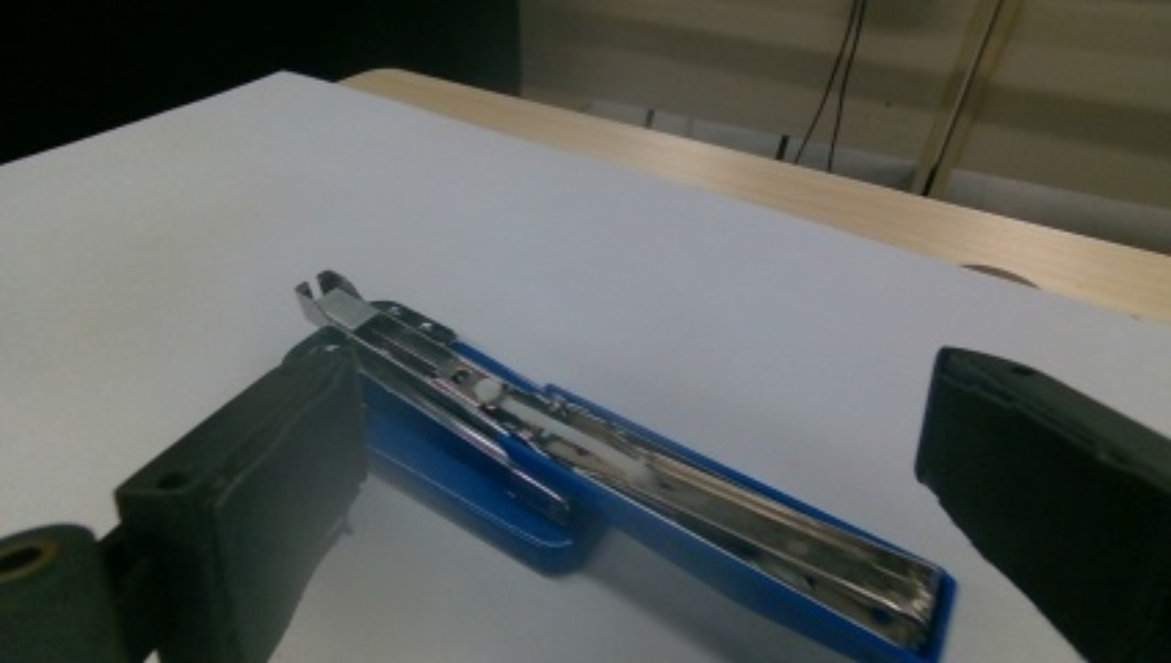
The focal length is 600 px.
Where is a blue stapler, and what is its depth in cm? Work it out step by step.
Pixel: (531, 462)
Opposite edges: (570, 570), (640, 425)
Span in the image = sqrt((640 - 570)^2 + (570 - 425)^2) = 161 px
Physical span: about 4.6 cm
Distance from the camera = focal length * physical span / span in the image = 600 * 4.6 / 161 = 17.1 cm
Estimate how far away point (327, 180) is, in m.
0.356
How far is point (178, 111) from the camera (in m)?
0.446
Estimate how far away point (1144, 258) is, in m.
0.311
